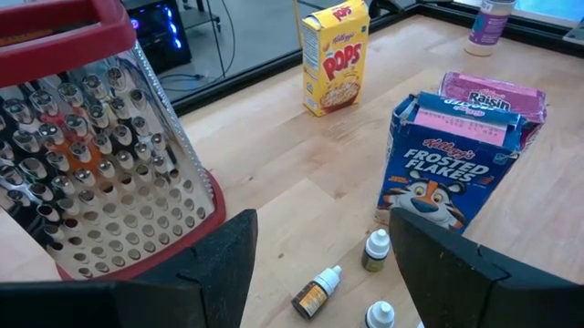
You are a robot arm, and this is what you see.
In this picture, how far from the camera is the grater at column 91, row 164 (centimeters)? Answer in a sentence.
Answer:
The camera depth at the grater at column 91, row 164 is 18.7 cm.
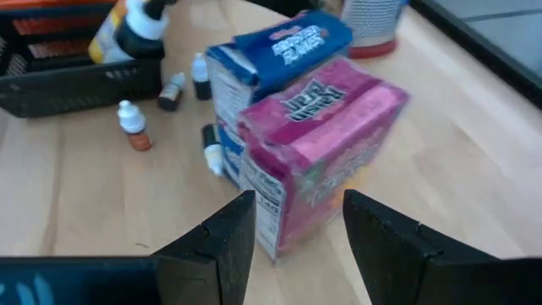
In this picture, how far from the camera is the pink carton at column 322, row 135 (centimeters)? Answer in a sentence.
Answer:
The camera depth at the pink carton at column 322, row 135 is 11.1 cm.
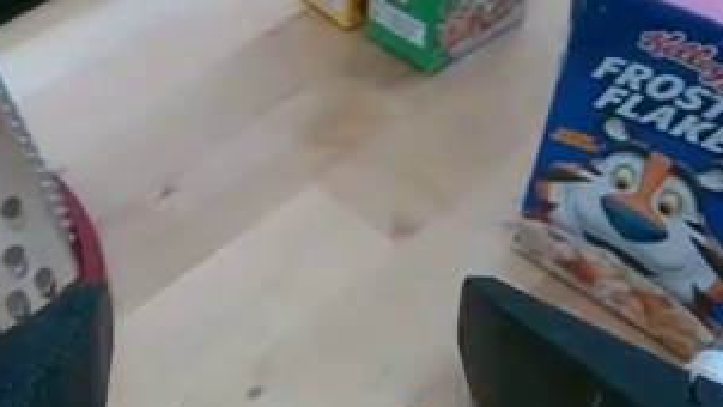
In this picture, how far from the camera is the spot at column 717, row 233 (centimeters)? Answer in a sentence.
Answer:
The camera depth at the spot at column 717, row 233 is 24.2 cm.
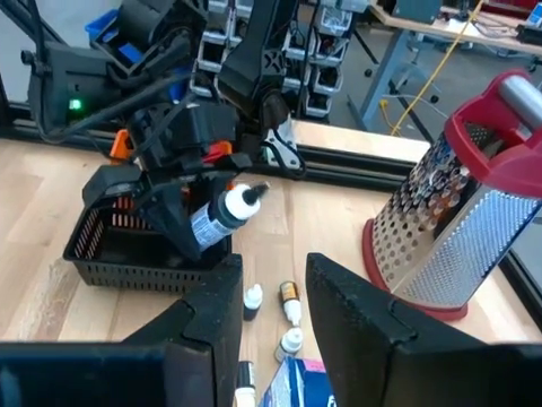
In this picture, how far from the camera is the blue carton at column 302, row 379 (centimeters)? Answer in a sentence.
Answer:
The camera depth at the blue carton at column 302, row 379 is 22.0 cm.
